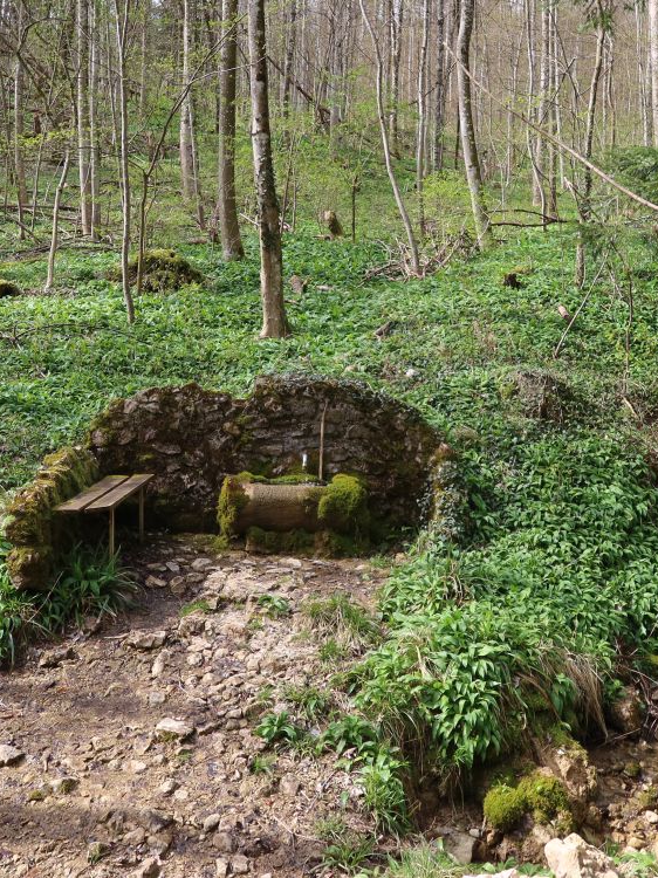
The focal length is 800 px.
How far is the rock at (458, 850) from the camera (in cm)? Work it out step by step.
Edge pixels: (460, 831), (460, 865)
Physical span: about 19.6 cm
Apparent span = 865 - 831 = 34 px
Distance = focal length * physical span / apparent span = 800 * 19.6 / 34 = 461.2 cm
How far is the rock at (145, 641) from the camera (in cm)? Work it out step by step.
Edge pixels: (123, 641), (167, 640)
Physical span: about 32.7 cm
Apparent span = sqrt((167 - 123)^2 + (641 - 640)^2) = 44 px
Distance = focal length * physical span / apparent span = 800 * 32.7 / 44 = 594.5 cm
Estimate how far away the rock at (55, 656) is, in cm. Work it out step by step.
Edge pixels: (37, 665), (76, 652)
Physical span: about 29.5 cm
Apparent span = sqrt((76 - 37)^2 + (665 - 652)^2) = 41 px
Distance = focal length * physical span / apparent span = 800 * 29.5 / 41 = 575.6 cm
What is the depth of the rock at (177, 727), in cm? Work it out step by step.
Edge pixels: (154, 727), (194, 732)
Physical span: about 25.7 cm
Apparent span = sqrt((194 - 154)^2 + (732 - 727)^2) = 40 px
Distance = focal length * physical span / apparent span = 800 * 25.7 / 40 = 514.0 cm
